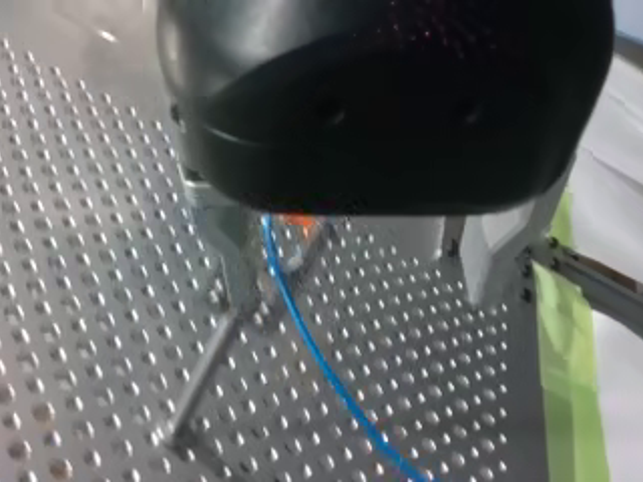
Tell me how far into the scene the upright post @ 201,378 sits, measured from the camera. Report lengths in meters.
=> 0.271
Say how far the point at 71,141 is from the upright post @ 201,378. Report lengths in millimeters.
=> 219
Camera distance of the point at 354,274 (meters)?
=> 0.436
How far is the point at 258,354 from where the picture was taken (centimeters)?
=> 35.8
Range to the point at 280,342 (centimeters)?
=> 37.0
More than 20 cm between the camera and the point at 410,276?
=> yes
